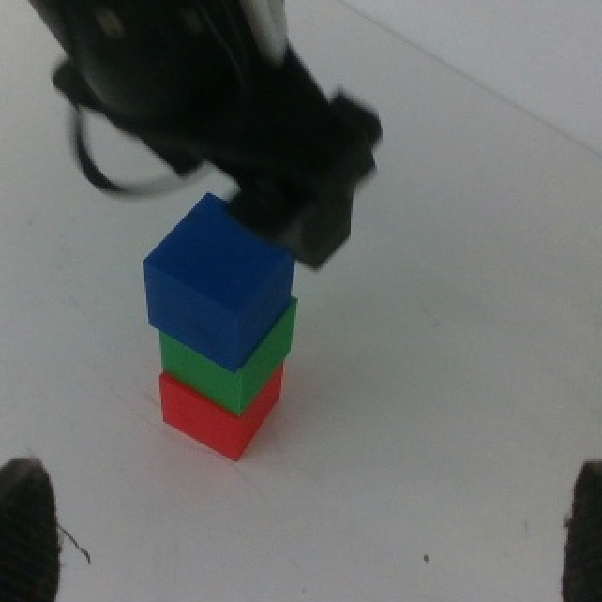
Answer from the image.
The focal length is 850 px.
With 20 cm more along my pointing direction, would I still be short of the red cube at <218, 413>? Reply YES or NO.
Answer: YES
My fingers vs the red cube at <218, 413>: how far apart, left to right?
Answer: Left 1.3 in
